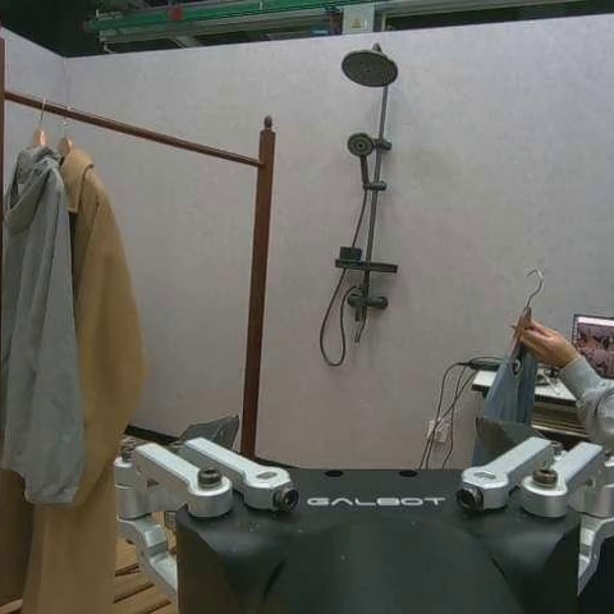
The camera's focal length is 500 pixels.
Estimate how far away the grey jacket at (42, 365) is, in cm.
99.2
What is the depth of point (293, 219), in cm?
246.7
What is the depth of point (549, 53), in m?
2.017
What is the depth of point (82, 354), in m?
0.998
